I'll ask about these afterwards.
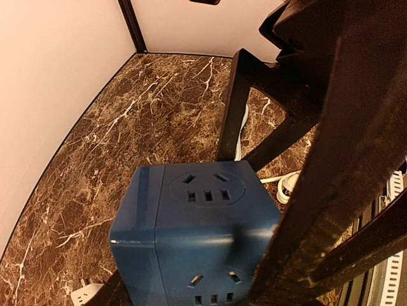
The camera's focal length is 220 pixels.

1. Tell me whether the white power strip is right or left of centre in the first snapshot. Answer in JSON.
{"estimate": "left"}
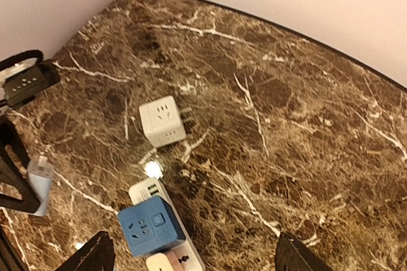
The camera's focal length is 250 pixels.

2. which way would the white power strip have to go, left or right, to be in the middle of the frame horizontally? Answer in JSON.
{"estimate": "right"}
